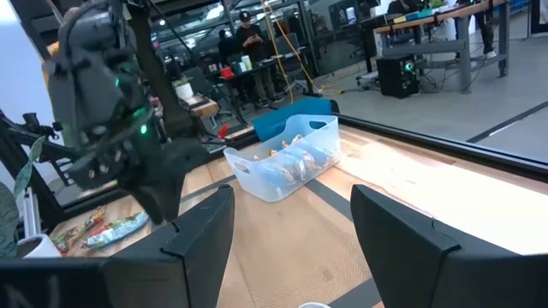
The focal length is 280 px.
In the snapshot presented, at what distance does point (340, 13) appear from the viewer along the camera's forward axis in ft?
15.108

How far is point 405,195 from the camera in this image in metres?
0.379

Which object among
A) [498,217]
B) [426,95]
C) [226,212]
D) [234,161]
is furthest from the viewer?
[426,95]

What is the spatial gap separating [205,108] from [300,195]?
1349mm

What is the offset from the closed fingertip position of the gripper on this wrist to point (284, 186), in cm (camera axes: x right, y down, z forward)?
(0.9, 3.8, 35.2)

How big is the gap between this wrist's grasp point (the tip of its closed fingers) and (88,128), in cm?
25.6

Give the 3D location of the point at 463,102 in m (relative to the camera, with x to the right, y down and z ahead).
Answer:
(1.880, -0.488, 2.716)

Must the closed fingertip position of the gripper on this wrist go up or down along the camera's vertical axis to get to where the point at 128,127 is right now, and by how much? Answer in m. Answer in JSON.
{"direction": "up", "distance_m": 0.047}

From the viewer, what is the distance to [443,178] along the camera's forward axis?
387 millimetres

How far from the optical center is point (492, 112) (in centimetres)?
234.4

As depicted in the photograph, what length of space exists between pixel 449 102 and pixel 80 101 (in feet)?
10.729

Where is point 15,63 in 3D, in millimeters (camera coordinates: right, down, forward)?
(-2650, -908, 2849)

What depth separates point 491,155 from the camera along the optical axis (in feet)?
1.244

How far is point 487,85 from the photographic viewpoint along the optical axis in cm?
292.0

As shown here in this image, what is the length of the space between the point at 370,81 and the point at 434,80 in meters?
1.014

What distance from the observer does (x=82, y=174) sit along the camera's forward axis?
0.291m

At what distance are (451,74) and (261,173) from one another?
373.5cm

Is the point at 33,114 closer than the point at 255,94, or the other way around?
the point at 33,114

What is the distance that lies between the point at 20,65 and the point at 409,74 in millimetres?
4248

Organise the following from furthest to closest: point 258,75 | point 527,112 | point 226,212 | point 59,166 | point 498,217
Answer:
point 258,75 → point 527,112 → point 59,166 → point 498,217 → point 226,212

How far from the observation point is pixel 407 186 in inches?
15.65

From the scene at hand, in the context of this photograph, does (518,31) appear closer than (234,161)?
No

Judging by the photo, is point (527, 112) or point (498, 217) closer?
point (498, 217)

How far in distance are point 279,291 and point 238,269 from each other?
71 mm

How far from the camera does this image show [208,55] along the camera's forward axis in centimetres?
420.7

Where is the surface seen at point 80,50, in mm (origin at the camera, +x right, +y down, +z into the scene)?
(-185, -98, 266)

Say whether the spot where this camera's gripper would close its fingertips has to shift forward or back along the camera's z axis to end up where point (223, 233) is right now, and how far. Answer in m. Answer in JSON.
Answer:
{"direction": "back", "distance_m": 0.023}
